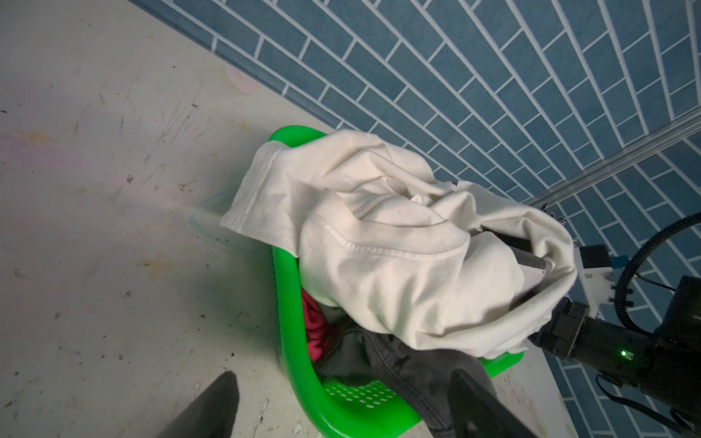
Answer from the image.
In this wrist-cam shot, is the cream-white shirt located at (398, 273) right of the fingers? Reply YES or NO.
Answer: YES.
State whether the dark grey shirt located at (402, 364) appears left or right of the gripper.
Answer: Right.
